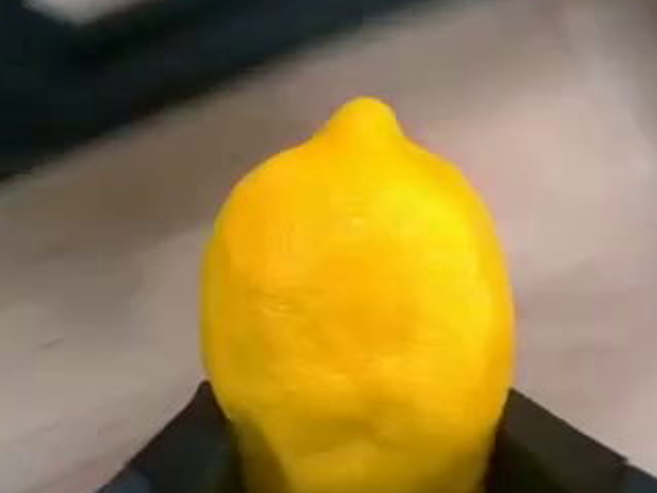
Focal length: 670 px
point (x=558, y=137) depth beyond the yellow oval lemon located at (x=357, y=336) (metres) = 0.072
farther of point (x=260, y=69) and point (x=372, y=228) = point (x=260, y=69)
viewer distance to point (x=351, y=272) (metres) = 0.082
